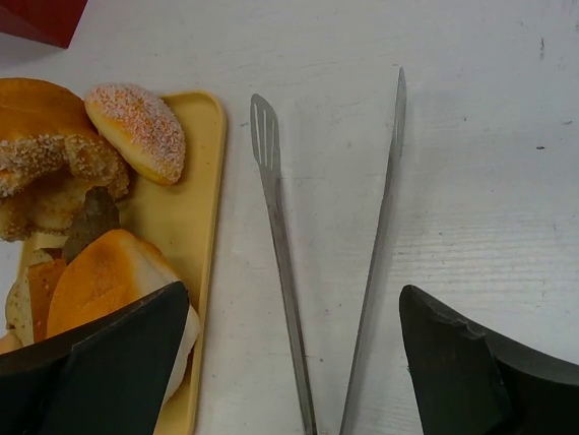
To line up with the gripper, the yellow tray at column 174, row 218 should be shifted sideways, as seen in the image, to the right.
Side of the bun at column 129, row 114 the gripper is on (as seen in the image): right
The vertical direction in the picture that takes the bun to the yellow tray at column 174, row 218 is down.
